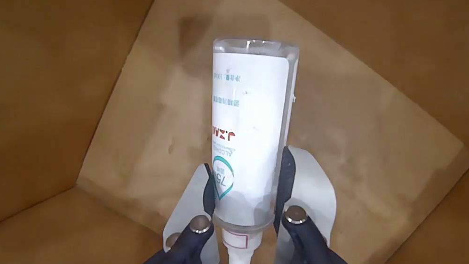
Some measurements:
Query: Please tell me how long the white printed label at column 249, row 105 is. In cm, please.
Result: Around 7.7 centimeters long.
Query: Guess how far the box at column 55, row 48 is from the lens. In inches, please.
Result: Roughly 4.3 inches from the viewpoint.
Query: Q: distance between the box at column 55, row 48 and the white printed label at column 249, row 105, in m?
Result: roughly 0.108 meters
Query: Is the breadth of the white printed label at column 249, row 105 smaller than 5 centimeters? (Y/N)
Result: Y
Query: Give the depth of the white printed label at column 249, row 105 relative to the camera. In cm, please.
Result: Roughly 9.3 centimeters from the viewpoint.
